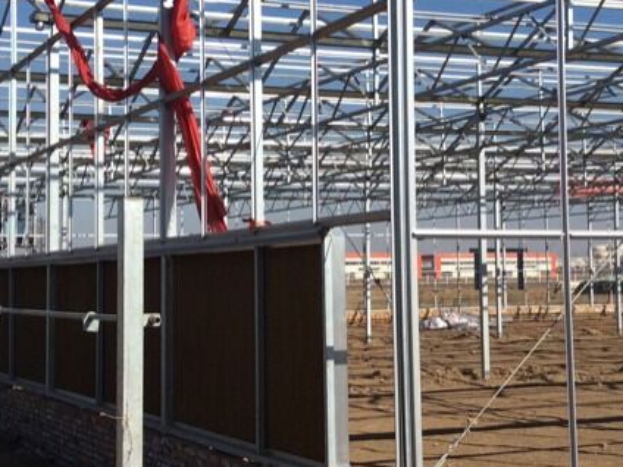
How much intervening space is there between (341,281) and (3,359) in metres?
10.1

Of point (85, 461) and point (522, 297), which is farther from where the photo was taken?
point (522, 297)

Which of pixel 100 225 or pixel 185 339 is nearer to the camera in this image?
pixel 185 339

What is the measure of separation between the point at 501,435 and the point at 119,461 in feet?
22.7

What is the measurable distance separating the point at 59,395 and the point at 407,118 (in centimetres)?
792

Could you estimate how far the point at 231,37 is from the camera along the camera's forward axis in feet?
54.1

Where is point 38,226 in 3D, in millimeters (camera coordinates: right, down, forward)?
(-6104, -155, 26868)

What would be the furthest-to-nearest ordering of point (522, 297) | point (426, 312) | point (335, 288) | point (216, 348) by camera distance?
point (522, 297)
point (426, 312)
point (216, 348)
point (335, 288)

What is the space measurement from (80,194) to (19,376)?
13.7m

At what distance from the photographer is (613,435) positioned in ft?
42.7

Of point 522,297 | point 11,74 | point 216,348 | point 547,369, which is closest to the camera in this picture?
point 216,348

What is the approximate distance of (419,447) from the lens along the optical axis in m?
7.47

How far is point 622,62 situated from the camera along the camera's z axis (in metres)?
18.2

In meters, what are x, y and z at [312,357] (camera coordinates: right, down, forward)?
(0.01, 0.88, 8.58)

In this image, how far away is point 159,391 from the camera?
37.8ft

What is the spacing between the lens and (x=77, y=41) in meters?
15.0

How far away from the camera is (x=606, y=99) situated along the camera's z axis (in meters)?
23.3

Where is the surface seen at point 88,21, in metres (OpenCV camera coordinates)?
(-2.91, -2.78, 15.56)

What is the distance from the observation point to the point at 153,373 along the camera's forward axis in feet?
38.5

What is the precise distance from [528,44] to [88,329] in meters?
12.4

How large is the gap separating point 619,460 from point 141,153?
730 inches

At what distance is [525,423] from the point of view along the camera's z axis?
14315mm

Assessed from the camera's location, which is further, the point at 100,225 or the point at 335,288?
the point at 100,225
